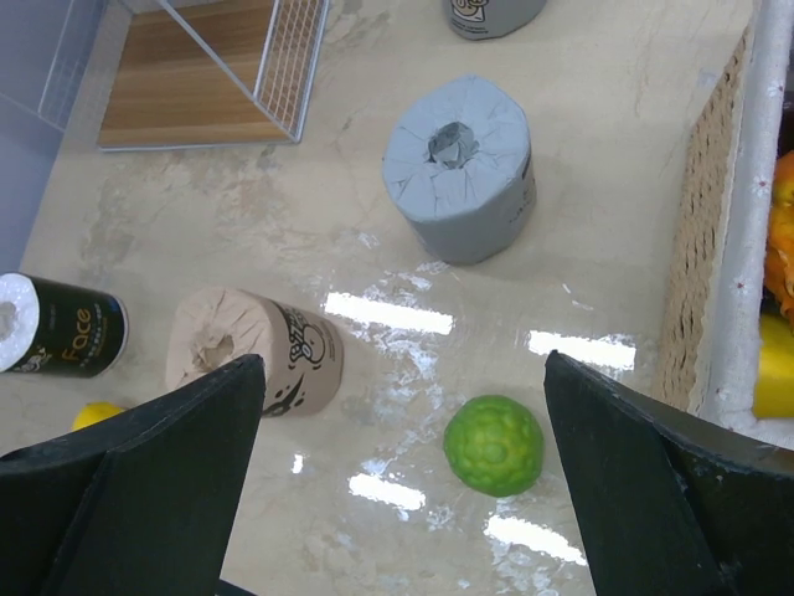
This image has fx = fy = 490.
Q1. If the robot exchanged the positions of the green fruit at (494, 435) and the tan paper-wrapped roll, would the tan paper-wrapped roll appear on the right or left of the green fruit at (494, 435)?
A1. right

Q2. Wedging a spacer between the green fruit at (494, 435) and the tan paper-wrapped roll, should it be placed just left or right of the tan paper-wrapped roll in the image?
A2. right

